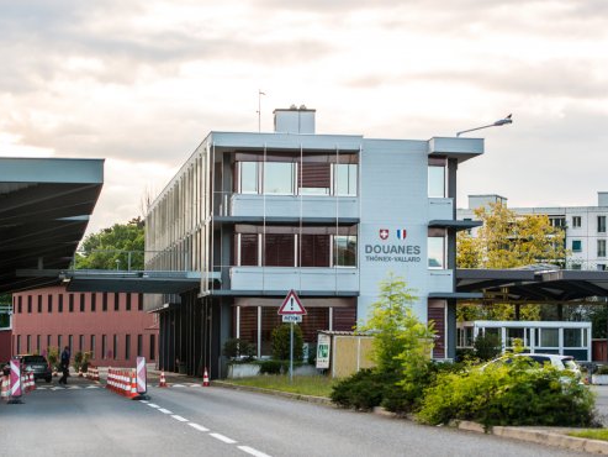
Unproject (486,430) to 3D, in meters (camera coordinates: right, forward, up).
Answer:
(2.76, 20.08, -3.04)

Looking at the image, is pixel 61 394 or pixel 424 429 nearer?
pixel 424 429

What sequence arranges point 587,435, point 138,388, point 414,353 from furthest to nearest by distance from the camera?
point 138,388 → point 414,353 → point 587,435

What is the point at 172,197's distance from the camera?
79316 millimetres

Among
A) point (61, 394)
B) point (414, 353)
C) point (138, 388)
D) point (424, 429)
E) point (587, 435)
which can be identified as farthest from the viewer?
point (61, 394)

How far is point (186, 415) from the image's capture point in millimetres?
25407

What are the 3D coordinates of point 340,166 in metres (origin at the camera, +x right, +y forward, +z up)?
(1.63, 58.47, 2.74)

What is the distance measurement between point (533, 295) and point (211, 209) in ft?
75.2

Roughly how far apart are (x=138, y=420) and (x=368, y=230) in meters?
35.3

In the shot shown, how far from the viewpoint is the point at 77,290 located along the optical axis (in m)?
70.8

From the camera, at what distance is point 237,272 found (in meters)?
57.5

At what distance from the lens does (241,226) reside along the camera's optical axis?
5841cm

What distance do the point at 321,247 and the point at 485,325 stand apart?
1606 centimetres

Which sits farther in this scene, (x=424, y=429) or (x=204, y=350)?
(x=204, y=350)

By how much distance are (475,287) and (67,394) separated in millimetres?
29757

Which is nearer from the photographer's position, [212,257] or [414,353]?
[414,353]

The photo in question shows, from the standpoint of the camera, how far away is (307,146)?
188ft

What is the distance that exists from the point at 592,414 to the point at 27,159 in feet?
56.5

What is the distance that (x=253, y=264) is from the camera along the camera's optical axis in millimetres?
58689

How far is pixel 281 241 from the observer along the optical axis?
5866 centimetres

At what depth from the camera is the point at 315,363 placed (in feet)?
184

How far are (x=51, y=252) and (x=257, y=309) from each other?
9665 mm

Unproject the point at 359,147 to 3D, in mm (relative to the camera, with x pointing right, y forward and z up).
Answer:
(2407, 57686, 3503)
